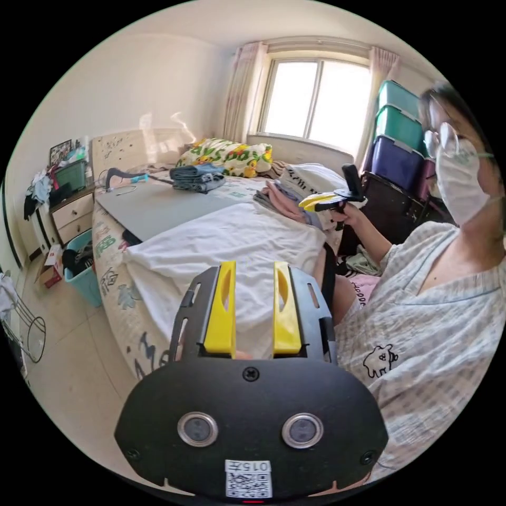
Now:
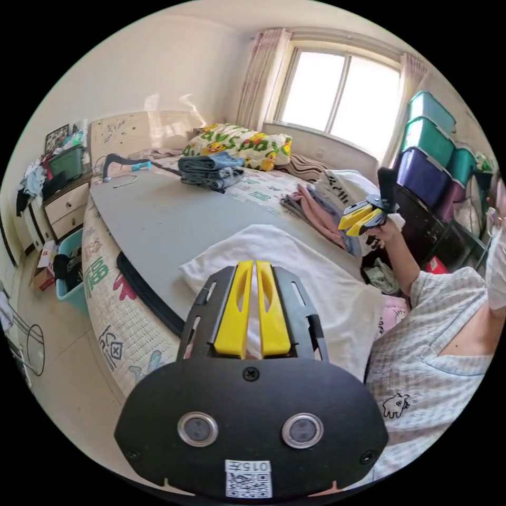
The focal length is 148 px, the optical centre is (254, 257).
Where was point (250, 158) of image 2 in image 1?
[233, 167]
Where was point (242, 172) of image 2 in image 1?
[222, 178]
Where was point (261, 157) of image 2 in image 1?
[243, 166]
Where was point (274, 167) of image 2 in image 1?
[257, 174]
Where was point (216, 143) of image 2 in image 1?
[204, 156]
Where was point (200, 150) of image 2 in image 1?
[190, 163]
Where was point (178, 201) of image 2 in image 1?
[169, 200]
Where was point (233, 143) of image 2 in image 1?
[219, 155]
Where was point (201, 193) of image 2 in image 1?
[188, 195]
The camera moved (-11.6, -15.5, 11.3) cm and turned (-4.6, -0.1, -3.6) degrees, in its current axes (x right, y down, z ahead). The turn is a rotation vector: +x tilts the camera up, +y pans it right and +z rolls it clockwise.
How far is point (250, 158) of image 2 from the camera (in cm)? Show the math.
Match in image 1: (233, 167)
Lens distortion: too large to triangulate
Depth ≈ 129.0 cm
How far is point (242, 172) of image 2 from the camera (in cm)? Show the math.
Match in image 1: (222, 178)
Lens distortion: too large to triangulate
Depth ≈ 80.8 cm
